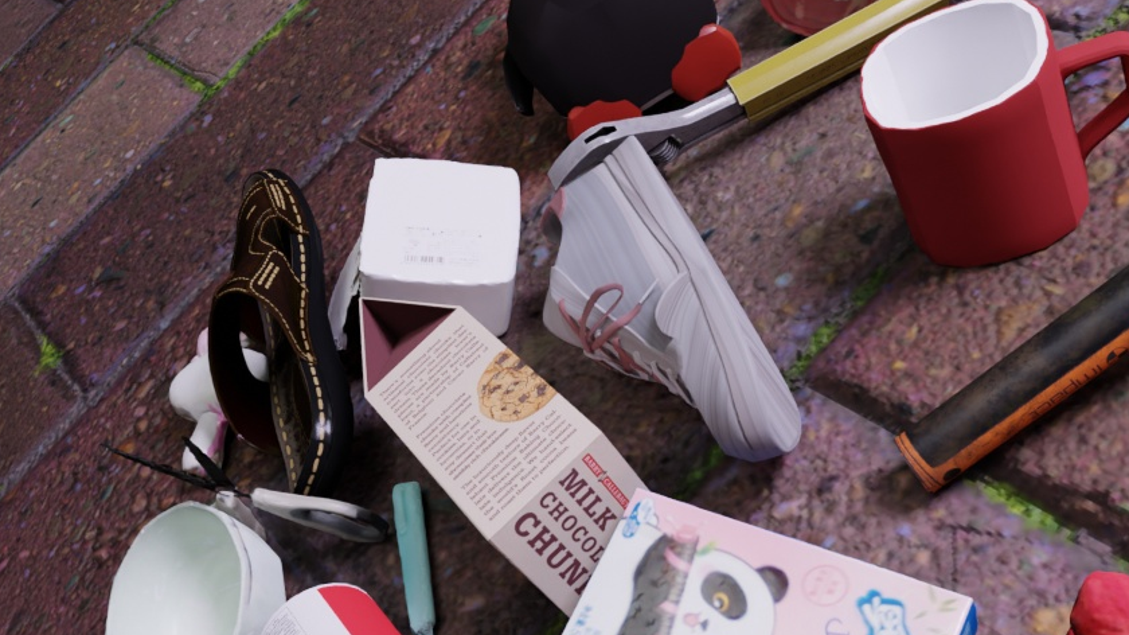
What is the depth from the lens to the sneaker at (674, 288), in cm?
63.8
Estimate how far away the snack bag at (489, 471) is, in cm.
65.0
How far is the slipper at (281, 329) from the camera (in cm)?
78.0
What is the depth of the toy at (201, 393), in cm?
84.8
